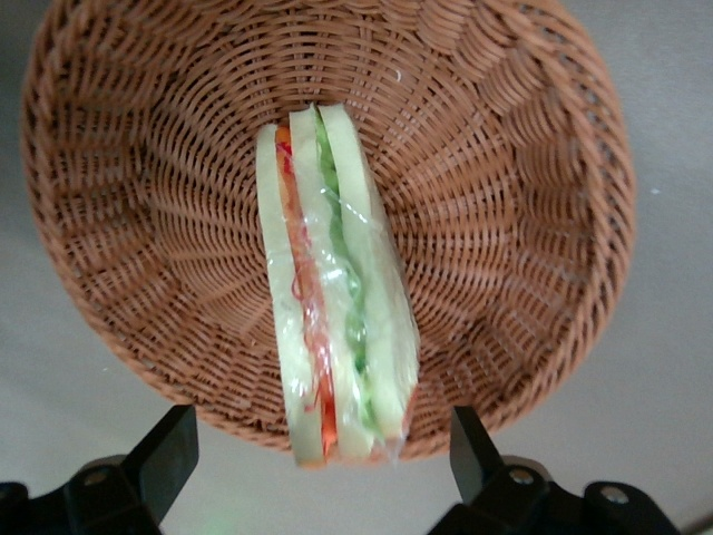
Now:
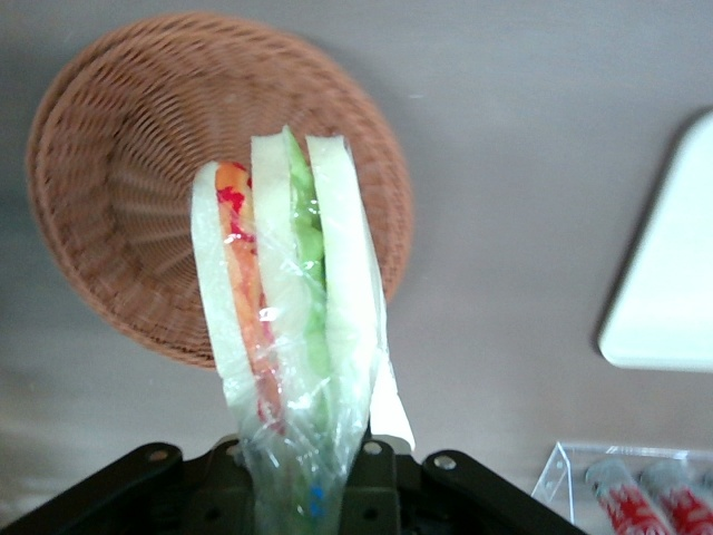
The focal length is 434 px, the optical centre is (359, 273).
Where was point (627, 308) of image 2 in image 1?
out of view
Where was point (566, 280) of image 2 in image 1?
[681, 480]
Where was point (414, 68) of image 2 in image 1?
[683, 154]
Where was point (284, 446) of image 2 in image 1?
moved
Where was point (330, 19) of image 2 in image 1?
[613, 26]
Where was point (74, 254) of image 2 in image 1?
[59, 200]
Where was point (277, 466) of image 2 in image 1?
on the gripper
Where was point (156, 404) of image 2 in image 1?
[100, 394]
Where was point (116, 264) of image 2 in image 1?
[119, 229]
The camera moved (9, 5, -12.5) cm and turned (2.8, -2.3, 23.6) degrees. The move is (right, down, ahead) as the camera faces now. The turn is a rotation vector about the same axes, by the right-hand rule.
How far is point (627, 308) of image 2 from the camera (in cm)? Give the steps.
In image 1: out of view, so can't triangulate
Depth by eye ≈ 44.1 cm
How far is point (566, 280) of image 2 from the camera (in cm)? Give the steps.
In image 1: (681, 480)
Lens distortion: small
Corrected for the turn = (681, 480) rotated by (-2.8, 2.3, -23.6) degrees = (779, 354)
Shift in x = 779 - 566 = 213 px
Pixels from centre = 779 - 359 = 420 px
Depth = (focal length × move right - pixels from centre × move ahead) / shift = (434 × 9 - 420 × (-12.5)) / 213 = (3906 - (-5250)) / 213 = 9156 / 213 = 43.0 cm
